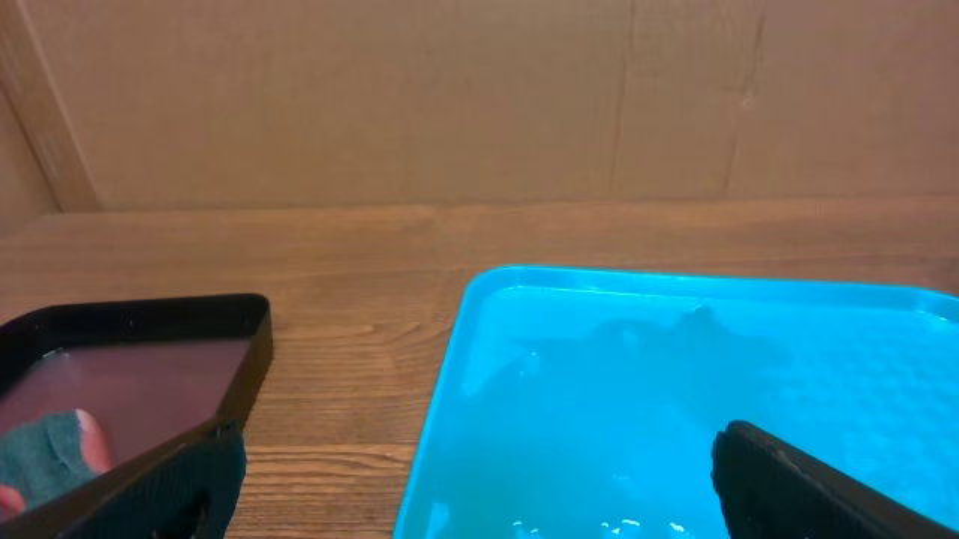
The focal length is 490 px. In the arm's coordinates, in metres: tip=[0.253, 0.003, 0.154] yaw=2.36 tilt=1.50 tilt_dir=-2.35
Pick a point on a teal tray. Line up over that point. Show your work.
Teal tray: pixel (607, 364)
Spot straight below the gripper: below the picture
Gap right in the picture ≈ 0.090 m
Gap up in the picture ≈ 0.205 m
Picture right, in the arm's axes = (cos(yaw), sin(yaw)) = (cos(2.36), sin(2.36)) = (-0.710, 0.704)
Picture up, in the arm's axes = (-sin(yaw), cos(yaw)) = (-0.704, -0.710)
Move = gap right × picture right + gap up × picture up = 0.090 × (-0.710, 0.704) + 0.205 × (-0.704, -0.710) = (-0.208, -0.082) m
Target = tip + move = (0.253, 0.003) + (-0.208, -0.082) = (0.045, -0.079) m
Length of the move = √((-0.208)² + (-0.082)²) = 0.224 m
Lined up before moving (within 0.02 m)? 0.224 ≥ 0.02, so no
